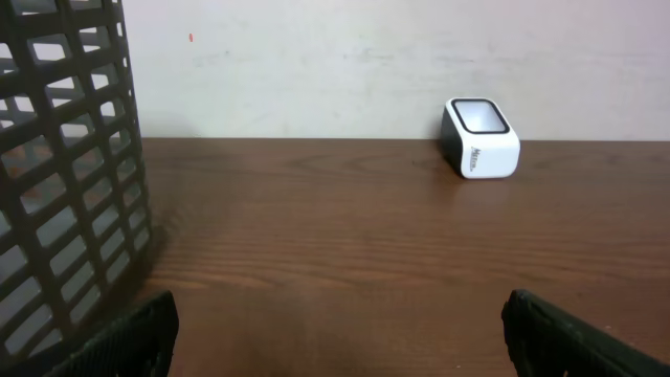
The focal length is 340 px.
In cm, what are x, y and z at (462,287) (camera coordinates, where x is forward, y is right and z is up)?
(32.5, 11.9, -9.4)

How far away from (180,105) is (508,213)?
541mm

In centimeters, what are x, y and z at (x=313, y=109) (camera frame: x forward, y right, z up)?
(59.9, -4.3, 14.1)

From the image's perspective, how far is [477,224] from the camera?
407mm

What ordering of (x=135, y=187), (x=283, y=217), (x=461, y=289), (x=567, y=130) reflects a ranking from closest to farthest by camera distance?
(x=135, y=187) → (x=461, y=289) → (x=283, y=217) → (x=567, y=130)

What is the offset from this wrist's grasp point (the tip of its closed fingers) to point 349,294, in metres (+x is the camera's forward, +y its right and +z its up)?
(0.220, 0.011, -0.064)

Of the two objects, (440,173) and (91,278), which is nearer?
(91,278)

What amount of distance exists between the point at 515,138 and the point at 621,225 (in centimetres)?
16.7

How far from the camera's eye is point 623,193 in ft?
1.554

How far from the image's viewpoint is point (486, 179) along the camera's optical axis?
1.652ft

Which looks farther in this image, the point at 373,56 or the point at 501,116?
the point at 373,56

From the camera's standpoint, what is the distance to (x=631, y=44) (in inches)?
22.30

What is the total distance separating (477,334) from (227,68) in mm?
515

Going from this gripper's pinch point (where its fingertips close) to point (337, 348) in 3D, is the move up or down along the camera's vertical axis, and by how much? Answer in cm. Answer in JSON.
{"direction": "down", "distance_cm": 9.2}

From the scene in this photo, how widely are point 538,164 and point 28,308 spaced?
0.622 m

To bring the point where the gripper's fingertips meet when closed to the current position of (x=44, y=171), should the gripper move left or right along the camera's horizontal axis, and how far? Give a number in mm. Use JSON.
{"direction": "left", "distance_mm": 163}

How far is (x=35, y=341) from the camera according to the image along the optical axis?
20.0cm

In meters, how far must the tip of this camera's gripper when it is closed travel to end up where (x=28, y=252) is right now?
0.192

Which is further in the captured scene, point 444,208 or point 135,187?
point 444,208

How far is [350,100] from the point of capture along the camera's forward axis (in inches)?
23.33

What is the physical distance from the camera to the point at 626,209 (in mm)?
438

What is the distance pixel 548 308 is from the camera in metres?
0.079

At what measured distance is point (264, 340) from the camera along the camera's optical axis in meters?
0.273

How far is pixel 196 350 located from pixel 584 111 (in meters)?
0.725

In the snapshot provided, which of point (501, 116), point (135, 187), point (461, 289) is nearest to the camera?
point (135, 187)

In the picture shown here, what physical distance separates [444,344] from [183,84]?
0.542 metres

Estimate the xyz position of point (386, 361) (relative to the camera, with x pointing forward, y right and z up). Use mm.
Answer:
(260, 37, -132)
